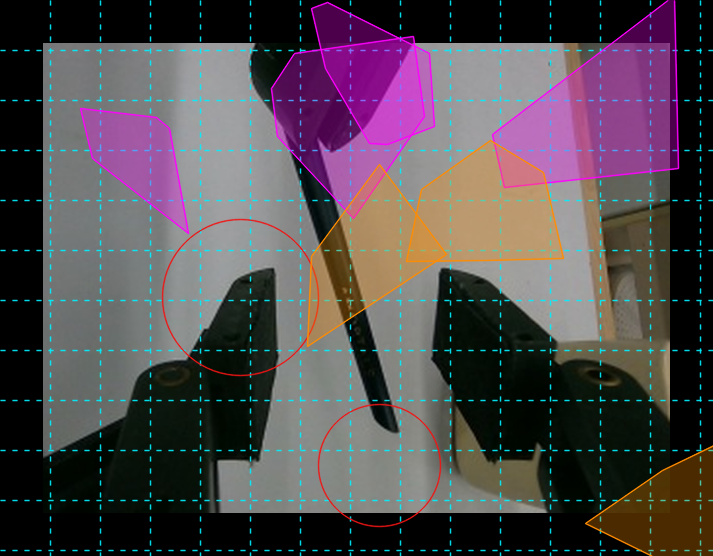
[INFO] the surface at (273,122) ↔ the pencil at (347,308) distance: 139 mm
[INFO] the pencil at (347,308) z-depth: 108 mm
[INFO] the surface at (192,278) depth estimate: 170 mm
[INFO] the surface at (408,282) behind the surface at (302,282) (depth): 49 mm
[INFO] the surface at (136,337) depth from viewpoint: 152 mm
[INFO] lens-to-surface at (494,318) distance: 78 mm
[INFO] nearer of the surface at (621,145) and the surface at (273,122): the surface at (273,122)
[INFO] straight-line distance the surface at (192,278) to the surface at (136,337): 32 mm
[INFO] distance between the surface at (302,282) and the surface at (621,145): 1516 mm
